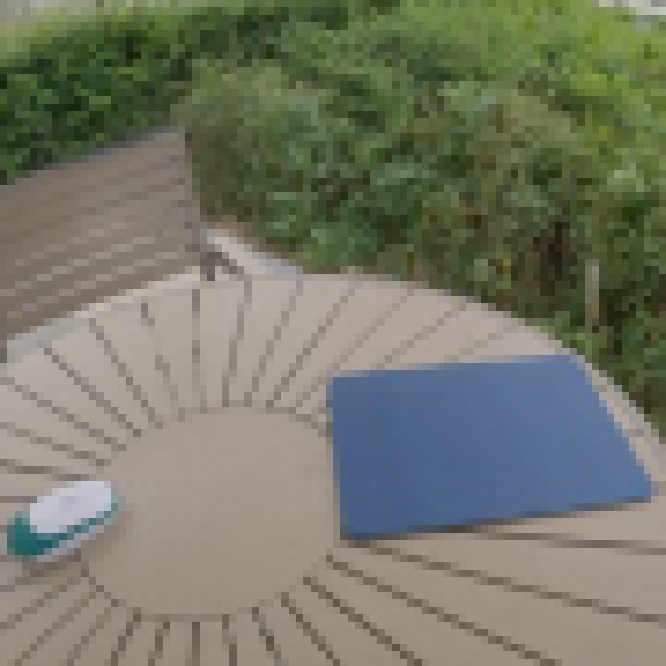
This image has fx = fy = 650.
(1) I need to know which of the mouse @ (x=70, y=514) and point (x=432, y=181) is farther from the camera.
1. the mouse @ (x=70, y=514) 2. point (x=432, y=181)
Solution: 2
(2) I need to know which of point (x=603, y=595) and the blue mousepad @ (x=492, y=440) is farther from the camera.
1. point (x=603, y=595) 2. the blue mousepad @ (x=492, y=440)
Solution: 2
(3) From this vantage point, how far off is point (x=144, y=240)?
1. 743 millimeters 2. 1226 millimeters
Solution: 2
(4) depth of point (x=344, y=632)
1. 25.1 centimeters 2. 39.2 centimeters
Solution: 2
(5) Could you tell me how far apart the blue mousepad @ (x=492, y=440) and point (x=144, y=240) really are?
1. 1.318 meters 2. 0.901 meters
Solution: 2
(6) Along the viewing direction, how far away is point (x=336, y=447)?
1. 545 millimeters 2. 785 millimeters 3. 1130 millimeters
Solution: 1
